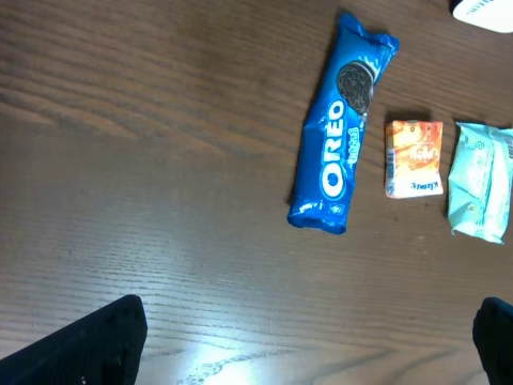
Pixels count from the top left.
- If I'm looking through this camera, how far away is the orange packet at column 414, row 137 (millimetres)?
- That's 330 millimetres.
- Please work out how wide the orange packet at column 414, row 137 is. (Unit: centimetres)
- About 5.1 centimetres.
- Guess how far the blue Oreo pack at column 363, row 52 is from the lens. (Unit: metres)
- Roughly 0.308 metres from the viewpoint.
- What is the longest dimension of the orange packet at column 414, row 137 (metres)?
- 0.072 metres.
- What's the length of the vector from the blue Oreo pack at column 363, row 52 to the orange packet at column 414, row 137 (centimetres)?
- ~9.1 centimetres
